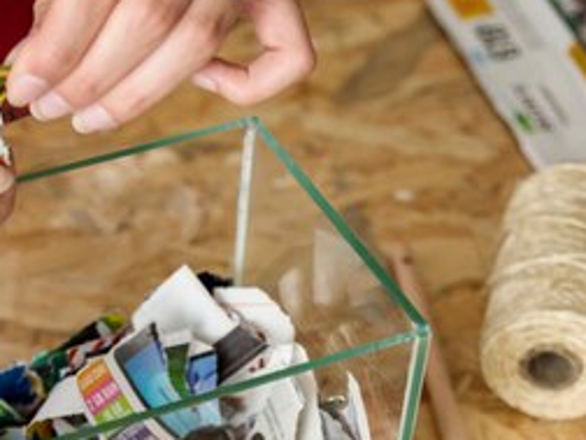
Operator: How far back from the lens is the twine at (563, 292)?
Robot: 113.4 centimeters
